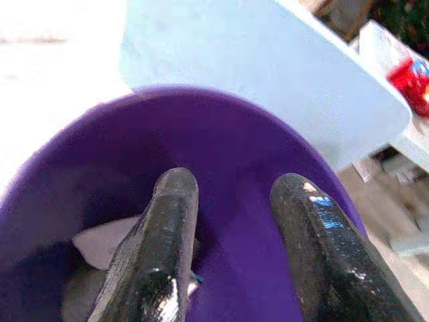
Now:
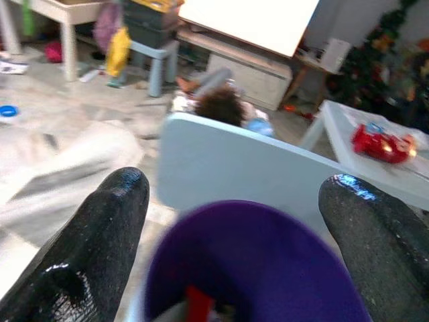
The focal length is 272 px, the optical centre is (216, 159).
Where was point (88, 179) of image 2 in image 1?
[57, 44]
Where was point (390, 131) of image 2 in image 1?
out of view
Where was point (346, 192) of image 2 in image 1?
on the gripper
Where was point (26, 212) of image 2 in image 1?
out of view
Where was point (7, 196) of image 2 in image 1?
out of view
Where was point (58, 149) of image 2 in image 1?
out of view
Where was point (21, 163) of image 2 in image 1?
out of view
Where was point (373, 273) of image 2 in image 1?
on the gripper
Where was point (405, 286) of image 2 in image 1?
on the gripper
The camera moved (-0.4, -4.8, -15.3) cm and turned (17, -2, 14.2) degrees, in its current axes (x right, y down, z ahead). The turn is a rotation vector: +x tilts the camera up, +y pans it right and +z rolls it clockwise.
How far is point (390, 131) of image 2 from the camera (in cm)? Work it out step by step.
Match in image 1: out of view, so can't triangulate
Depth ≈ 107.0 cm
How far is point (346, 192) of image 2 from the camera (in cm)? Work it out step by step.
Match in image 1: it moves with the camera, so can't triangulate
Depth ≈ 8.9 cm
